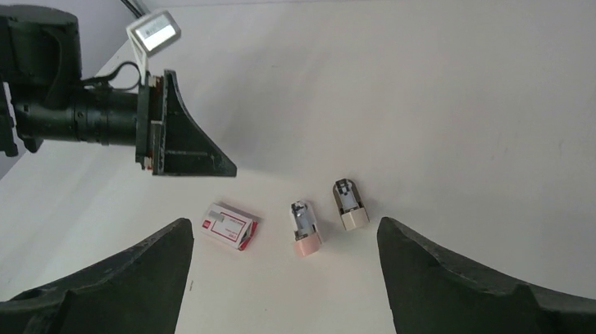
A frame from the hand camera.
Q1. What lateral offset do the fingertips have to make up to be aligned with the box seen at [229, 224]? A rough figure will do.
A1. My estimate is 7 centimeters left.

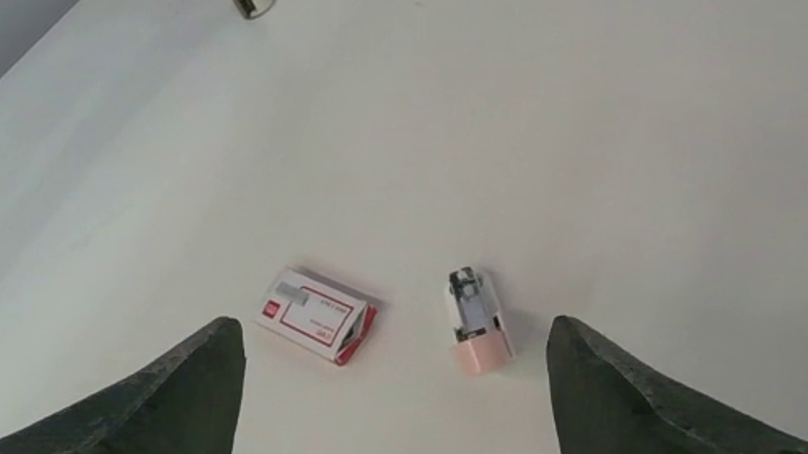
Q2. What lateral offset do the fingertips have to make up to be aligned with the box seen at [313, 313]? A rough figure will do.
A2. My estimate is 5 centimeters left.

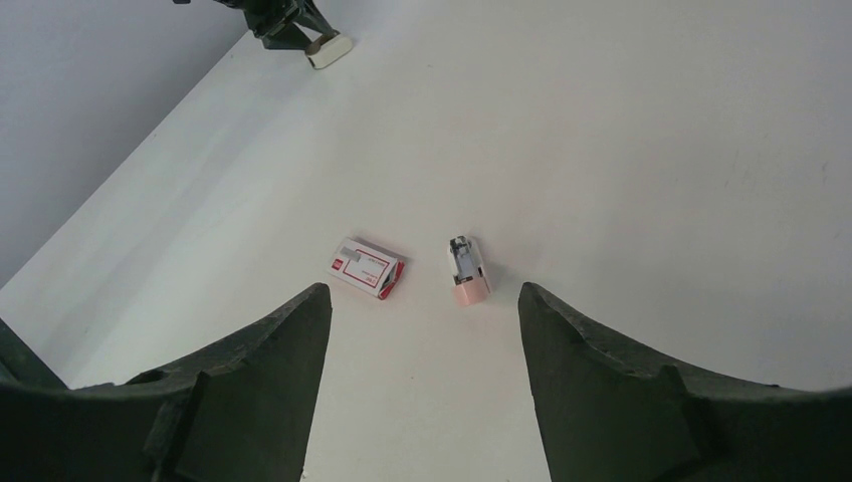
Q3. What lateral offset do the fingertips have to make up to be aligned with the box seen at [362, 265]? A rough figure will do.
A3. My estimate is 6 centimeters left.

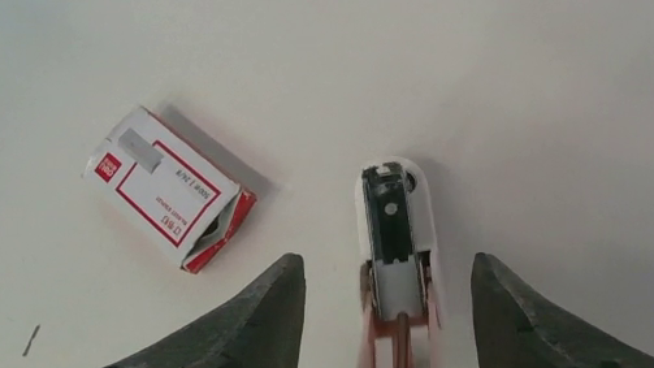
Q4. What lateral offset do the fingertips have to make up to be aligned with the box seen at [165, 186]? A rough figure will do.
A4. My estimate is 9 centimeters left.

